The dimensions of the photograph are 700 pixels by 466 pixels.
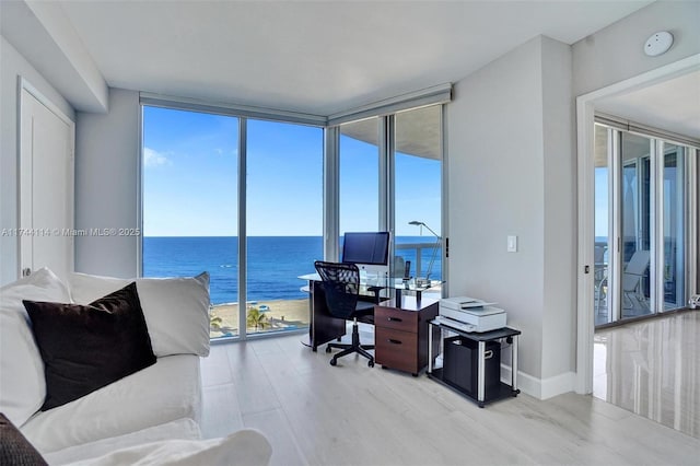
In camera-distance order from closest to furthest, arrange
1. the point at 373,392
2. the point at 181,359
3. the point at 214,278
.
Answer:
the point at 181,359, the point at 373,392, the point at 214,278

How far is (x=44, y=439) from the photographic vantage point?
1.09 meters

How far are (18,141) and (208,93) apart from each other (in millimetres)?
1641

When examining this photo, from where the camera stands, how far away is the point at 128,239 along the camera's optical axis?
10.5 feet

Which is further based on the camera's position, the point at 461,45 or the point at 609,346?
the point at 609,346

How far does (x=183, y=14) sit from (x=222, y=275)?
2.41 m

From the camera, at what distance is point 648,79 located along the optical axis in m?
2.08

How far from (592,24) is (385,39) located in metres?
1.38

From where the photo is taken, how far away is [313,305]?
341 centimetres

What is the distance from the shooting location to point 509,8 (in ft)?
6.87

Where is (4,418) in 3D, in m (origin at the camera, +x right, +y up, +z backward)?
(-0.72, -0.39, -0.70)

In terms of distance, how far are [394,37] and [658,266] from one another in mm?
4645

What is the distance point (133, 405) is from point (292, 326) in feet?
8.97

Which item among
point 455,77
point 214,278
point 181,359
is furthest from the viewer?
point 214,278

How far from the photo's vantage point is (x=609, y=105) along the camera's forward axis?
11.6ft

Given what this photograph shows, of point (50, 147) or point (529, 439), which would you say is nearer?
point (529, 439)

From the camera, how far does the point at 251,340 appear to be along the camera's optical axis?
366 centimetres

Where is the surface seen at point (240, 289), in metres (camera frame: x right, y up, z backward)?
(-1.18, -0.61, -3.64)

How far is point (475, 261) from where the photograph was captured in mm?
2932

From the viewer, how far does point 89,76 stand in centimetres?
256

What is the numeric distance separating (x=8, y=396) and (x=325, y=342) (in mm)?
2608

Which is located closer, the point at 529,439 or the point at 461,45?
the point at 529,439

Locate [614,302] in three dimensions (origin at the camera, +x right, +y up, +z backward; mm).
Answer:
(3201, -842, -4102)
